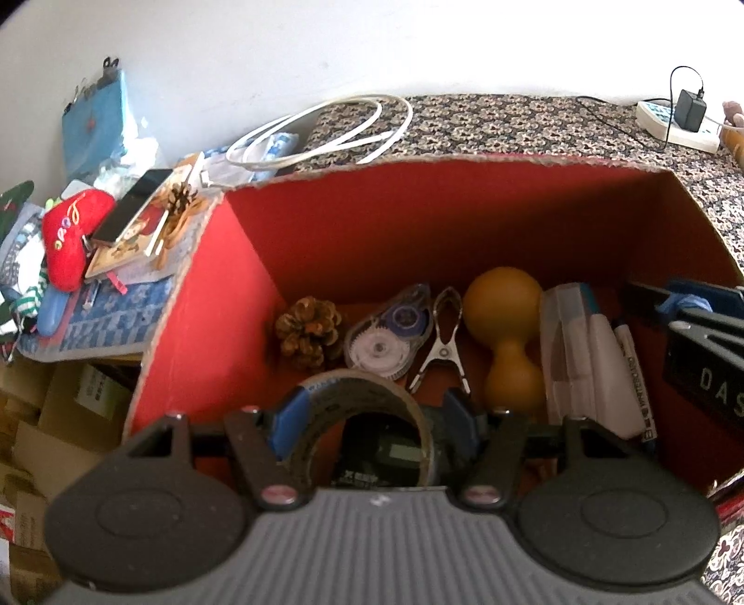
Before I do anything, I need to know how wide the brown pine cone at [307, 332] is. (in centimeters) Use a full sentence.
In reality, the brown pine cone at [307, 332] is 4.5 centimeters wide.
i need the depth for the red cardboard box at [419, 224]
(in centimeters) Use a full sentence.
The red cardboard box at [419, 224] has a depth from the camera of 20.6 centimeters.
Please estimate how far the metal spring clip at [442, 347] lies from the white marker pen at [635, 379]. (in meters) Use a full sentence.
The distance of the metal spring clip at [442, 347] from the white marker pen at [635, 379] is about 0.145 meters.
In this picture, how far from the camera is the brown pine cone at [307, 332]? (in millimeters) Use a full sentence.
The brown pine cone at [307, 332] lies at roughly 223 millimeters from the camera.
